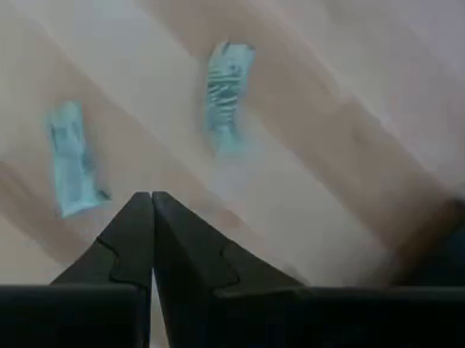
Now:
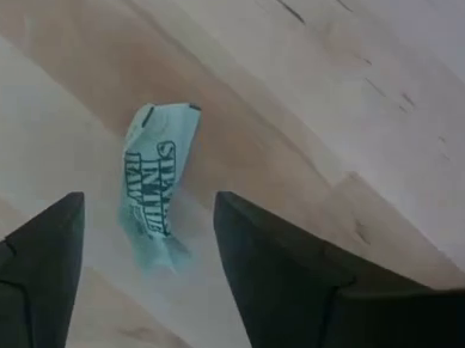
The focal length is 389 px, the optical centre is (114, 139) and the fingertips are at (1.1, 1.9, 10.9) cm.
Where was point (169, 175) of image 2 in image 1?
[236, 86]
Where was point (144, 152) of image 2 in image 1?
[221, 70]
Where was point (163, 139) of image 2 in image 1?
[233, 63]
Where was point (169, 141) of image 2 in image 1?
[237, 65]
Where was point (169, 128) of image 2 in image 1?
[237, 58]
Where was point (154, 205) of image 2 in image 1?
[227, 105]
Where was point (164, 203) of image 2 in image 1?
[233, 104]
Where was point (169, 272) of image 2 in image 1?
[230, 157]
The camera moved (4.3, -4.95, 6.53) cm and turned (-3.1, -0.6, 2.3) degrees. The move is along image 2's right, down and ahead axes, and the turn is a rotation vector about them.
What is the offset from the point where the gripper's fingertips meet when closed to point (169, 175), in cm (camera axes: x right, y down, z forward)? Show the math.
Same point in image 1: (236, 86)
Lens distortion: small
Corrected for the turn = (236, 86) rotated by (3.1, 0.6, -2.3) degrees = (239, 59)
Shift in y = 59 - 175 = -116 px
Pixels from centre = 59 - 139 = -80 px
Depth = (focal length × move down - pixels from centre × move ahead) / shift = (389 × (-4.95) - (-80) × 6.53) / (-116) = (-1925.55 - (-522.4)) / (-116) = -1403.15 / (-116) = 12.1 cm
Right of the camera = (x - centre x) × depth / focal length = (169 - 114) × 12.1 / 389 = 1.7 cm
Down from the camera = (y - centre y) × depth / focal length = (175 - 139) × 12.1 / 389 = 1.1 cm
From the fingertips = (right, down, depth) - fingertips = (1.7, 1.1, 12.1) - (1.1, 1.9, 10.9) = (0.6, -0.8, 1.2) cm
Is that point where the fingertips would close? maybe
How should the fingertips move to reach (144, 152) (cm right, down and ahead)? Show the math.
Same point in image 1: (221, 70)
Lens distortion: small
Corrected for the turn = (221, 70) rotated by (3.1, 0.6, -2.3) degrees = (223, 43)
Shift in y = 43 - 152 = -109 px
Pixels from centre = 43 - 139 = -96 px
Depth = (focal length × move down - pixels from centre × move ahead) / shift = (389 × (-4.95) - (-96) × 6.53) / (-109) = (-1925.55 - (-626.88)) / (-109) = -1298.67 / (-109) = 11.9 cm
Right of the camera = (x - centre x) × depth / focal length = (144 - 114) × 11.9 / 389 = 0.9 cm
Down from the camera = (y - centre y) × depth / focal length = (152 - 139) × 11.9 / 389 = 0.4 cm
From the fingertips = (right, down, depth) - fingertips = (0.9, 0.4, 11.9) - (1.1, 1.9, 10.9) = (-0.2, -1.5, 1.0) cm
Is that point where the fingertips would close? maybe
